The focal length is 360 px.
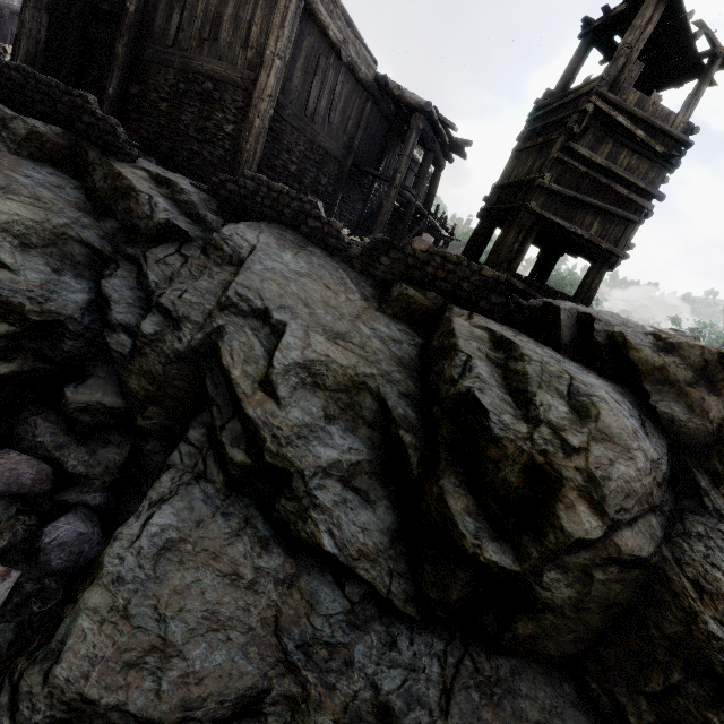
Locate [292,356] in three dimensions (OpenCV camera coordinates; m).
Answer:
(-0.98, -0.07, 5.09)

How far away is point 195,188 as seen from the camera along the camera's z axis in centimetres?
763

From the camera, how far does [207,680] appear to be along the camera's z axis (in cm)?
353

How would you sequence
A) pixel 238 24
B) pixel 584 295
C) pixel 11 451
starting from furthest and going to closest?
pixel 584 295, pixel 238 24, pixel 11 451

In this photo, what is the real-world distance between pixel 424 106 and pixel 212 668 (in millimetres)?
15045

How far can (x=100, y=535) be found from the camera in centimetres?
499

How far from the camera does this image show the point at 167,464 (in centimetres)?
504

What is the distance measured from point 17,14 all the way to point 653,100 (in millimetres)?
27087

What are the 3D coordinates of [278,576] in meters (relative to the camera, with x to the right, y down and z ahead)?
(-0.99, 2.55, 4.30)

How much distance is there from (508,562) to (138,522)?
4.17m

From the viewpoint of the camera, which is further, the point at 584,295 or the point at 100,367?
the point at 584,295

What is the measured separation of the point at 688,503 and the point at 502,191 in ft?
39.4

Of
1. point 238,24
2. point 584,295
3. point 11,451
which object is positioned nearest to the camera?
point 11,451

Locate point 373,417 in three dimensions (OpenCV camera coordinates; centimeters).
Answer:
(17, 82, 533)

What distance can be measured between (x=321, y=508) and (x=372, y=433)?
1.25 metres

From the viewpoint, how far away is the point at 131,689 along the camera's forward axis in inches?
130

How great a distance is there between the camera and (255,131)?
29.8 ft

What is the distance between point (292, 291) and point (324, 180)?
861cm

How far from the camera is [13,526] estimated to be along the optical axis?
4.54m

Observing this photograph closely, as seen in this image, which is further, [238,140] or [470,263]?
[238,140]

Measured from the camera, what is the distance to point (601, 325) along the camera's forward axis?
5941 millimetres

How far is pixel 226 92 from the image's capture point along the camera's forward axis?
935 centimetres

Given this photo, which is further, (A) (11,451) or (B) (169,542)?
(A) (11,451)
